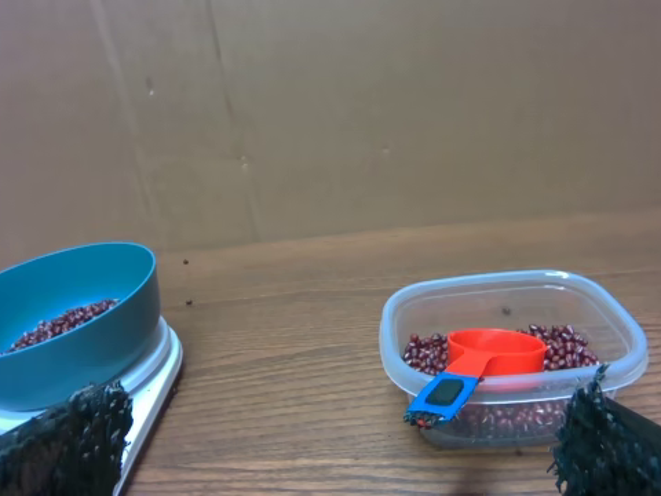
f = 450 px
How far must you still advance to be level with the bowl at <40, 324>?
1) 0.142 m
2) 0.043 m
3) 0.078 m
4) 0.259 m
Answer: 4
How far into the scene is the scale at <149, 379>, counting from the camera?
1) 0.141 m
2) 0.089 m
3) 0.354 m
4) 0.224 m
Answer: 3
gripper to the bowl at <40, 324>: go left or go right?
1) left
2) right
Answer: 1
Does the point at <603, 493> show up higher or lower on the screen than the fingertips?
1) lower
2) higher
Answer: 1
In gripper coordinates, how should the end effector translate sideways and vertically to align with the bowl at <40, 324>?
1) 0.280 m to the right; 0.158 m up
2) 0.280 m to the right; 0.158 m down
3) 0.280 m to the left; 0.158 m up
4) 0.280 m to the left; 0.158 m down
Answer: 4
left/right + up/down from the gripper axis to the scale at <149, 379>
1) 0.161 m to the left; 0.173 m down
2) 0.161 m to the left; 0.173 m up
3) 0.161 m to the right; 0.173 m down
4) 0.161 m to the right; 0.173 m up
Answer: 1
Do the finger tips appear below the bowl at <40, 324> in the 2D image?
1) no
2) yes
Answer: 2
